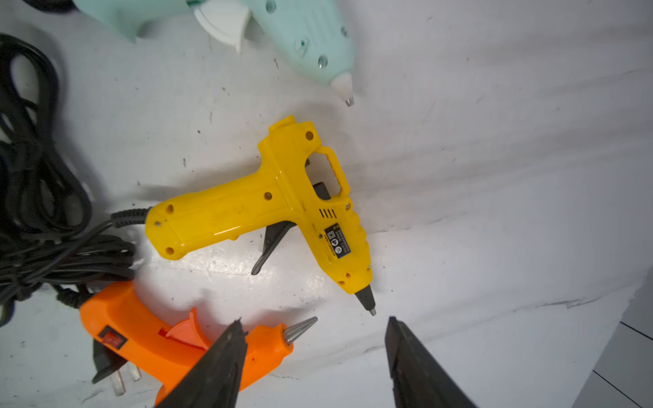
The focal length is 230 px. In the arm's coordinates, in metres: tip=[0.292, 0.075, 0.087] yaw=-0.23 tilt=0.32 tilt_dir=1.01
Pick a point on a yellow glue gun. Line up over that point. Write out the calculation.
Yellow glue gun: pixel (282, 208)
Going straight down, the gripper lands at: (309, 261)
Error right in the image ≈ -0.016 m
Error up in the image ≈ 0.042 m
Image right, in the arm's axes = (cos(yaw), sin(yaw)) = (cos(-0.23), sin(-0.23)) = (0.974, -0.228)
Image up, in the arm's axes = (-sin(yaw), cos(yaw)) = (0.228, 0.974)
Move = error right × image right + error up × image up = -0.016 × (0.974, -0.228) + 0.042 × (0.228, 0.974) = (-0.006, 0.045) m
Goal = tip + move = (0.292, 0.075) + (-0.006, 0.045) = (0.286, 0.120) m
Length of the move = √((-0.006)² + 0.045²) = 0.045 m
Lined up already (within 0.02 m)? 0.045 ≥ 0.02, so no
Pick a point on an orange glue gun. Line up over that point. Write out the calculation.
Orange glue gun: pixel (141, 336)
Going straight down, the gripper lands at: (309, 261)
Error right in the image ≈ -0.104 m
Error up in the image ≈ -0.031 m
Image right, in the arm's axes = (cos(yaw), sin(yaw)) = (cos(-0.23), sin(-0.23)) = (0.974, -0.228)
Image up, in the arm's axes = (-sin(yaw), cos(yaw)) = (0.228, 0.974)
Move = error right × image right + error up × image up = -0.104 × (0.974, -0.228) + (-0.031) × (0.228, 0.974) = (-0.108, -0.006) m
Goal = tip + move = (0.292, 0.075) + (-0.108, -0.006) = (0.184, 0.069) m
Length of the move = √((-0.108)² + (-0.006)²) = 0.108 m
Lined up already (within 0.02 m)? 0.108 ≥ 0.02, so no
